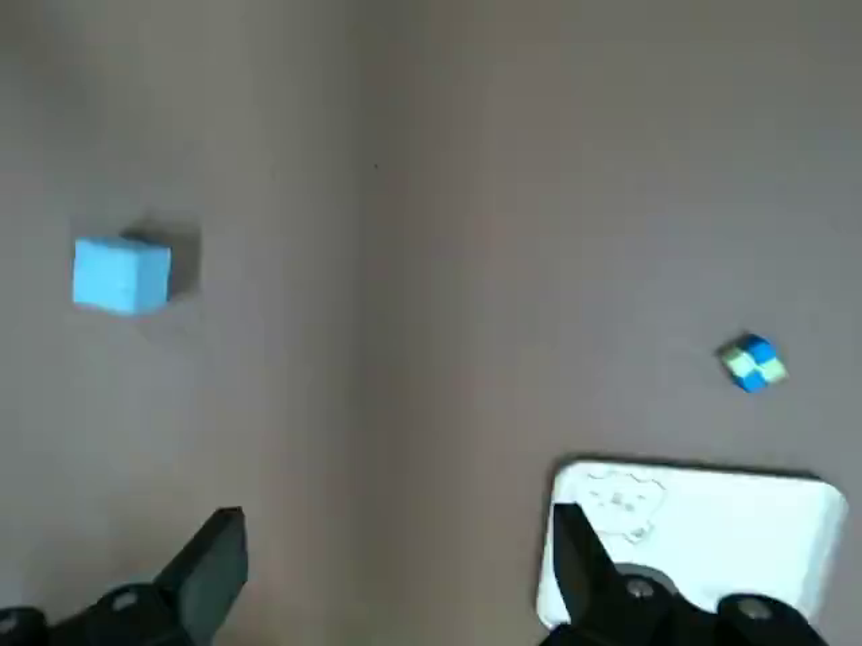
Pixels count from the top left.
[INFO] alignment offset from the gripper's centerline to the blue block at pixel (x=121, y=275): left 27.3 cm; up 6.3 cm
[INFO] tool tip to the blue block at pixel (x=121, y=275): 42.6 cm
